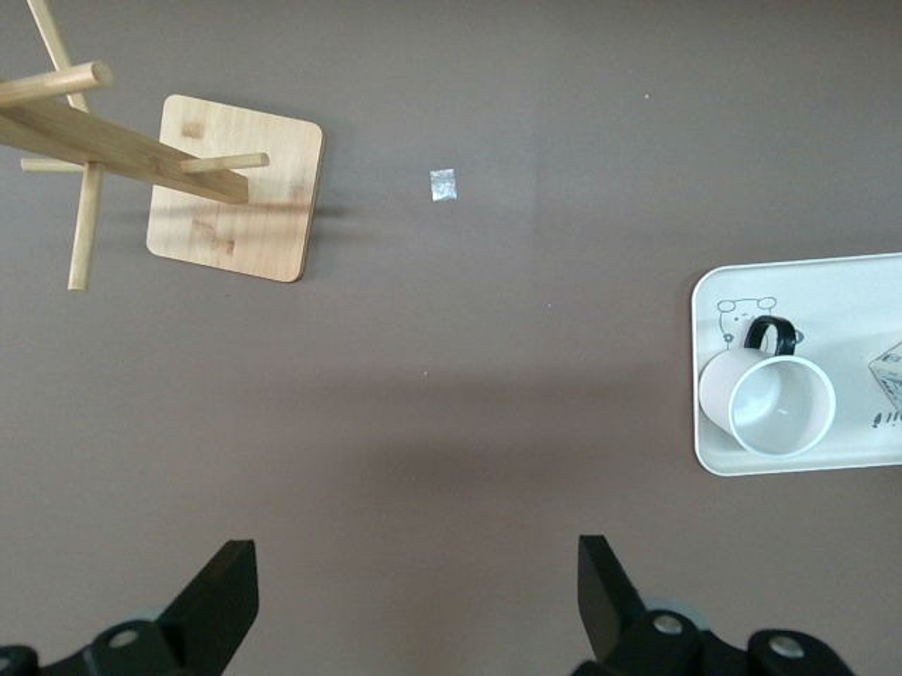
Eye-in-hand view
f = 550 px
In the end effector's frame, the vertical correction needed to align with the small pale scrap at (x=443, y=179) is 19.1 cm up.
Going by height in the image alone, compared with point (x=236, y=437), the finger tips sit lower.
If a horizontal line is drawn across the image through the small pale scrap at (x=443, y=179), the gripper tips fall below it.
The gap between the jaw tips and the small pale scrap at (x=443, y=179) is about 43.6 cm.
